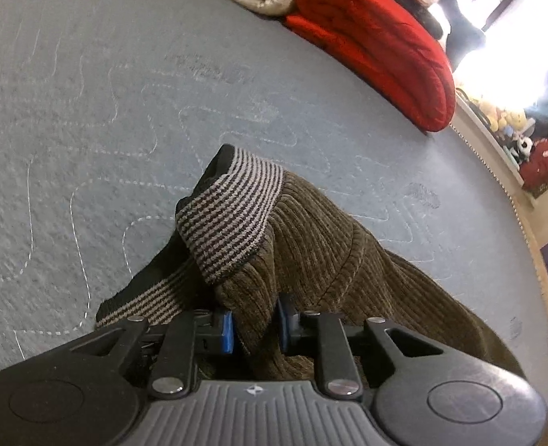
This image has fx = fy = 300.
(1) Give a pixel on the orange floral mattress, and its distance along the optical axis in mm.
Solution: No orange floral mattress in view, so I can't say.
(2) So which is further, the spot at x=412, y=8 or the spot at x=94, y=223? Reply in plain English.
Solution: Out of the spot at x=412, y=8 and the spot at x=94, y=223, the one further from the camera is the spot at x=412, y=8.
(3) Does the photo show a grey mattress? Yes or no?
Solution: yes
